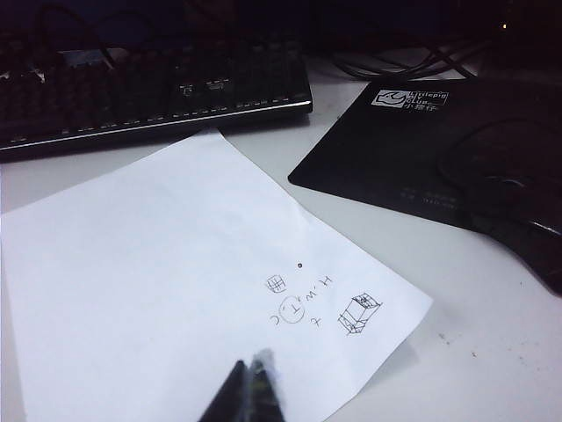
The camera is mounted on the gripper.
Tell me how far into the scene the keyboard at (148, 92) sits, measured from the camera. (in cm) Return JSON.
Answer: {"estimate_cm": 41.8}
Tell me how far into the scene the wrinkled paper at (176, 272) sits, measured from the camera. (in cm) Return JSON.
Answer: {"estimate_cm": 27.6}
Tell me how far into the scene point (428, 163) sits, measured from the camera. (in cm) Return JSON.
Answer: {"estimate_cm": 33.3}
